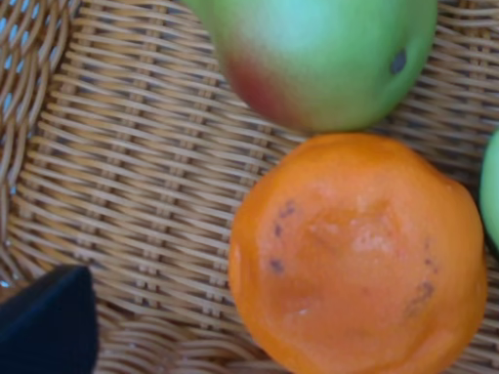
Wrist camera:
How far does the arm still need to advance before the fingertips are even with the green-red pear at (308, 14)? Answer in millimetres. 45 millimetres.
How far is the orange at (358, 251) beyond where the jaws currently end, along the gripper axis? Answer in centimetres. 2.8 centimetres.
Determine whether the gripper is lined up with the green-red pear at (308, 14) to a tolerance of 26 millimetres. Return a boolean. False
